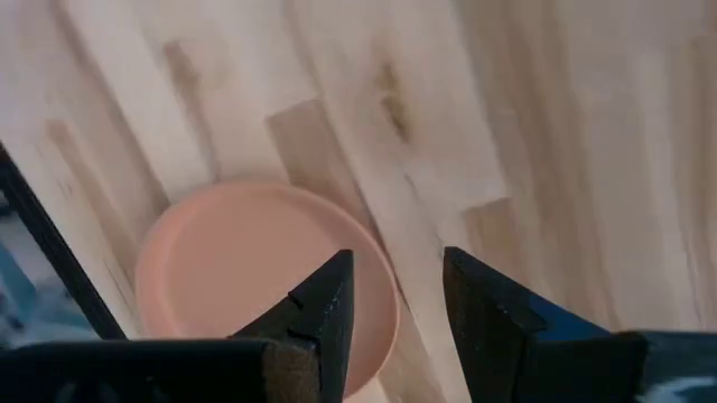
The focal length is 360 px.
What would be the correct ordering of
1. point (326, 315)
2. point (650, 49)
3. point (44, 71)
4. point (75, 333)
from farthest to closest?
point (75, 333)
point (44, 71)
point (650, 49)
point (326, 315)

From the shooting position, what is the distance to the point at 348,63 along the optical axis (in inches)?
8.71

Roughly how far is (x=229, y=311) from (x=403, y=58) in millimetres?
222

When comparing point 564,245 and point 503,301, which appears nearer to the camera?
point 503,301

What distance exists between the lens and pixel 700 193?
0.750ft

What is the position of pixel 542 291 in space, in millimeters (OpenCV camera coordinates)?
(126, 63, 256)

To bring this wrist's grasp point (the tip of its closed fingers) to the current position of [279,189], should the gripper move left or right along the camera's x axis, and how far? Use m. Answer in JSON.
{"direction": "left", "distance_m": 0.067}

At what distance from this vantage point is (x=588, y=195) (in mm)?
234

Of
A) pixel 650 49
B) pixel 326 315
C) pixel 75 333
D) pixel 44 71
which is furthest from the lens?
pixel 75 333

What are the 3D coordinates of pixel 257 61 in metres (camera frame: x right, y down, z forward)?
(-0.067, -0.088, 0.224)

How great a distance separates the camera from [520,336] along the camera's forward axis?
6.3 cm

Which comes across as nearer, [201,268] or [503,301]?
[503,301]

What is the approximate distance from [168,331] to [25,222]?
131mm

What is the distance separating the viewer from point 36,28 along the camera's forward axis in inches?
8.96

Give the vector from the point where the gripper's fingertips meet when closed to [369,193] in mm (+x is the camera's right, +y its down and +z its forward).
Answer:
(-8, -25, 135)

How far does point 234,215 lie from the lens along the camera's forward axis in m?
0.256

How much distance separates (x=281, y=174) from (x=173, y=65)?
96 millimetres

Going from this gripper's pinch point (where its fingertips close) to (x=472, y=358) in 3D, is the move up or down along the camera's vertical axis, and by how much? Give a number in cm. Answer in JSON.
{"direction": "down", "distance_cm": 1.7}

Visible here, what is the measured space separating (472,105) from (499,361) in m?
0.182

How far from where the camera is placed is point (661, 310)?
0.832 ft

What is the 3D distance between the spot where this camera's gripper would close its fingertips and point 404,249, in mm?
147

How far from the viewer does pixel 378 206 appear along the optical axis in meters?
0.247

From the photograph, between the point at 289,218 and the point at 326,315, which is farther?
the point at 289,218

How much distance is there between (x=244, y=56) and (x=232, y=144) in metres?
0.057

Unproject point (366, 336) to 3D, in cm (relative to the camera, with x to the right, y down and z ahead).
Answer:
(0.2, 10.0, 27.2)

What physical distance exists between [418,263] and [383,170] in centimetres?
7.1

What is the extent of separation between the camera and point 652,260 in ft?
0.800
